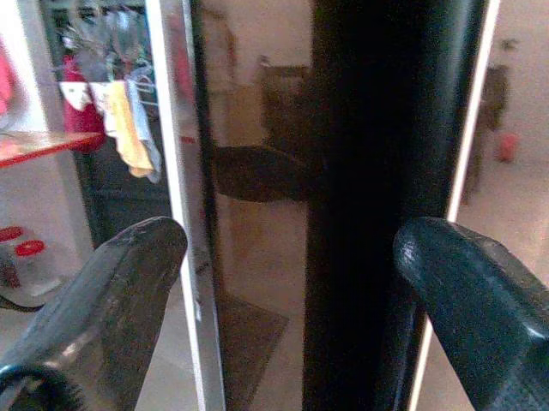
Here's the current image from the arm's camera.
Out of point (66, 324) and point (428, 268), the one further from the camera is point (428, 268).
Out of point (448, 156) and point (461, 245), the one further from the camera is point (448, 156).
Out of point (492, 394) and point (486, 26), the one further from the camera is point (486, 26).
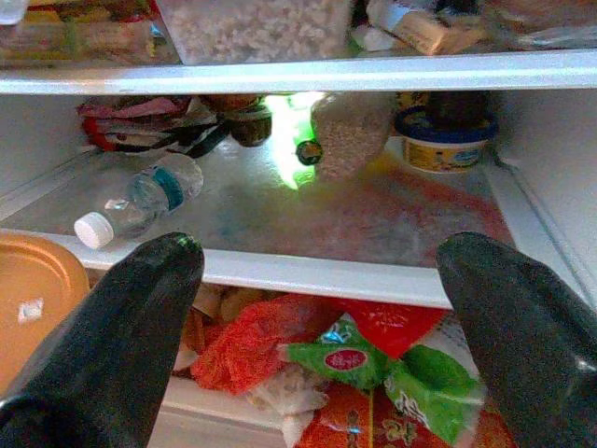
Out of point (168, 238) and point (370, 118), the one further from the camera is point (370, 118).
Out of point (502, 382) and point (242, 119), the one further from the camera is point (242, 119).
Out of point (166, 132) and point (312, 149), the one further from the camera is point (166, 132).
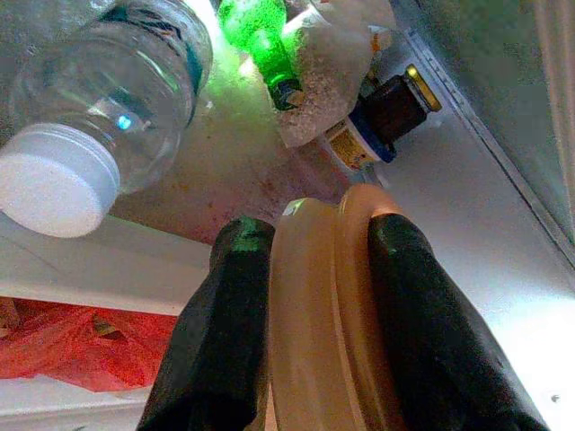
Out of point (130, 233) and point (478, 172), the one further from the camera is point (478, 172).
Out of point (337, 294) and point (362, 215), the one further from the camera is point (362, 215).
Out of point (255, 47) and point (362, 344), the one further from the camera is point (255, 47).
